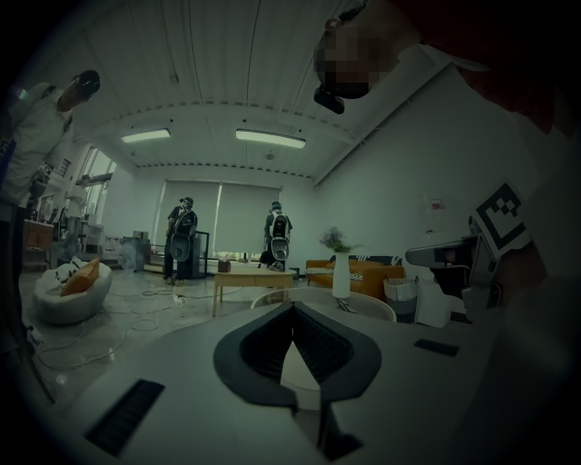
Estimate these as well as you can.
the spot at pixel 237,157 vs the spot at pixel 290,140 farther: the spot at pixel 237,157
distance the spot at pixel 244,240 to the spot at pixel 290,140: 2.6 metres
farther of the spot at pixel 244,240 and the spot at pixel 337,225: the spot at pixel 244,240
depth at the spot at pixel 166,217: 2.9 metres
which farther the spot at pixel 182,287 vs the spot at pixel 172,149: the spot at pixel 172,149
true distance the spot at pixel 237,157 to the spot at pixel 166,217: 2.4 metres
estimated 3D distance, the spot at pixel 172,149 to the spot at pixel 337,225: 4.2 metres
